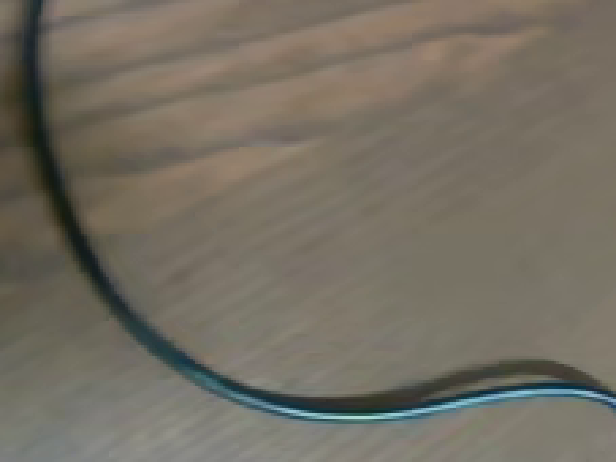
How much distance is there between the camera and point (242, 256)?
26.0cm

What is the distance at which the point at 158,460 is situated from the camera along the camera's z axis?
0.784 ft

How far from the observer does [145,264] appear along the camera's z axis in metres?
0.251

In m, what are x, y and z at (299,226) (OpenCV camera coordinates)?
(-0.001, -0.001, 0.268)

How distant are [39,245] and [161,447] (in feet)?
0.204

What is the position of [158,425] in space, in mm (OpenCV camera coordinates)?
(-39, 53, 241)

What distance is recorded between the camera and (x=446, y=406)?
266mm

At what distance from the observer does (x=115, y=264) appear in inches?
9.79

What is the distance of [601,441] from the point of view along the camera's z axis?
0.281 m

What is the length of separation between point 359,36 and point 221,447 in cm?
13.6

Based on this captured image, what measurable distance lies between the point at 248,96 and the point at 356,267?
2.40 inches

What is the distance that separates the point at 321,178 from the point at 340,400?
0.068 m

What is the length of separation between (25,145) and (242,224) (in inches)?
2.43

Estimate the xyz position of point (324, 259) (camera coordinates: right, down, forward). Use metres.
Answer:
(0.006, 0.009, 0.267)

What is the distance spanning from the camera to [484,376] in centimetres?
27.4

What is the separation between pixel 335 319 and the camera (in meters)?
0.264

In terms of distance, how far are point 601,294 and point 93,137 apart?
17.1 centimetres

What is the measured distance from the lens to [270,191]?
26.8cm
